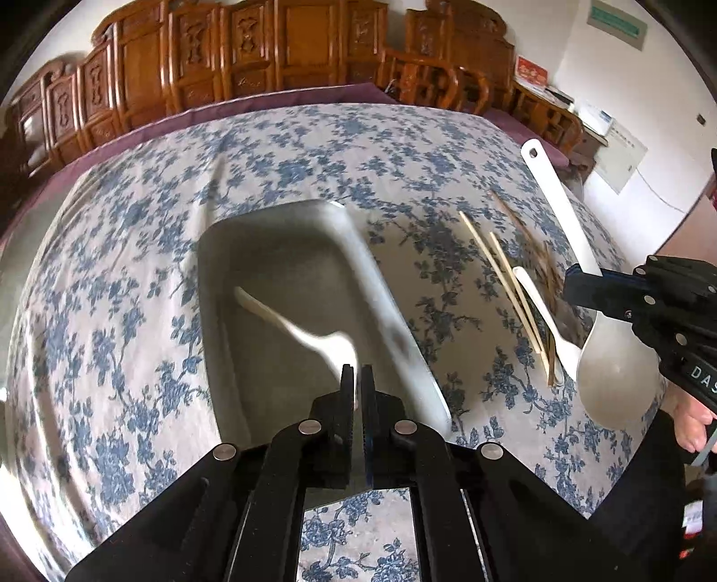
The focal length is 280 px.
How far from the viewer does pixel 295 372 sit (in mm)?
192

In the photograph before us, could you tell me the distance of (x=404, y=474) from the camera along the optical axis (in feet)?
0.217

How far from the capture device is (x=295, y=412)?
177 millimetres

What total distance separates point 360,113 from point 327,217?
393mm

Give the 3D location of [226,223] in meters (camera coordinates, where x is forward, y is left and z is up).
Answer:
(0.192, 0.103, 0.064)

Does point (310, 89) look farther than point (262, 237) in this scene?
Yes

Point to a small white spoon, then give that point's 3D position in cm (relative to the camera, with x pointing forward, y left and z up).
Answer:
[334, 349], at (20.4, 1.8, -3.4)

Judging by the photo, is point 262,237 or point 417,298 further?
point 417,298

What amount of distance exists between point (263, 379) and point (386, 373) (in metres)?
0.091

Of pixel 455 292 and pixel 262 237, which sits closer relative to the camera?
pixel 262 237

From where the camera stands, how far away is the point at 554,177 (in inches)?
4.11

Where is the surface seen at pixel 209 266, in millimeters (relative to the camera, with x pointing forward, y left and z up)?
(189, 114, 30)

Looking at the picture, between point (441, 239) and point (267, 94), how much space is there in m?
0.995

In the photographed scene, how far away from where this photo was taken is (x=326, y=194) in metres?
0.300

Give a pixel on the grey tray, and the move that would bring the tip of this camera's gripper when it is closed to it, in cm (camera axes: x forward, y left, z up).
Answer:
(386, 308), offset (5.3, -1.9, 3.2)

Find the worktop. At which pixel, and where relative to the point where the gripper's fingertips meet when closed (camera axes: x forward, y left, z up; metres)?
(314, 147), offset (0.229, 0.065, 0.268)

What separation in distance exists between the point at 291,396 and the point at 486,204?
33.9 cm

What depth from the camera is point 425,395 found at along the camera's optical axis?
0.528 ft

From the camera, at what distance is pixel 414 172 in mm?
350

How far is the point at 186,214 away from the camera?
0.870ft
